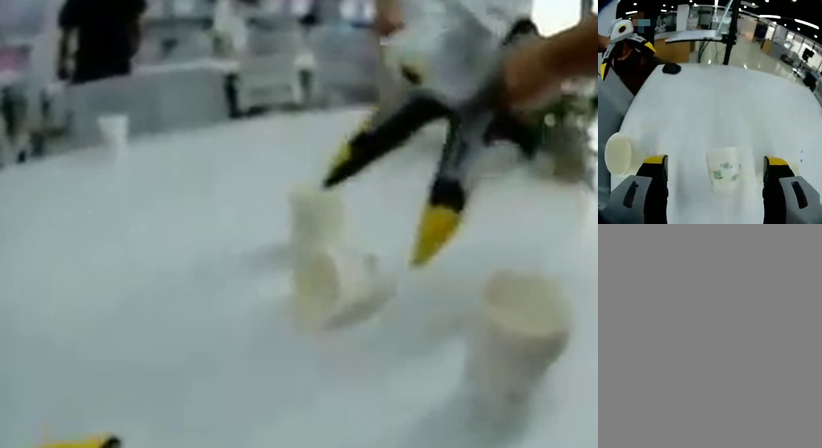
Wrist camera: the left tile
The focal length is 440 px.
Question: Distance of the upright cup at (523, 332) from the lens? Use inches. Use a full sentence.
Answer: The z-distance from the camera to the upright cup at (523, 332) is 9.6 inches.

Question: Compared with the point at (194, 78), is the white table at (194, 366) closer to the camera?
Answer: Yes.

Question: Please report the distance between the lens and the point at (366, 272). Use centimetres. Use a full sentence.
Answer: Measured from the camera, the point at (366, 272) is 41.6 centimetres away.

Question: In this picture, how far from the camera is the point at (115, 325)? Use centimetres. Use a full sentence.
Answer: From where the picture was taken, the point at (115, 325) is about 42.2 centimetres away.

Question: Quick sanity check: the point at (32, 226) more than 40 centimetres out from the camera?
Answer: Yes.

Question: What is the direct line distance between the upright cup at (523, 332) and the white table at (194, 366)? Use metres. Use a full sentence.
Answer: Taking depth into account, the upright cup at (523, 332) and the white table at (194, 366) are 0.274 metres apart.

